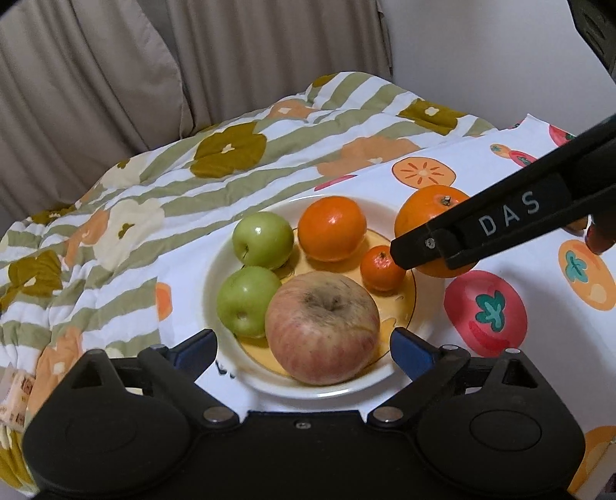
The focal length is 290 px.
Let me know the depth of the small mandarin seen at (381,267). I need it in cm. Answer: 21.5 cm or so.
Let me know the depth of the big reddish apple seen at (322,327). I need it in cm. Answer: Somewhere near 14.9 cm.
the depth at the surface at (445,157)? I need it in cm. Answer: Roughly 35.8 cm from the viewpoint.
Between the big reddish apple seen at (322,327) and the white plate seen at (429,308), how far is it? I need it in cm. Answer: Best guess: 9.2 cm.
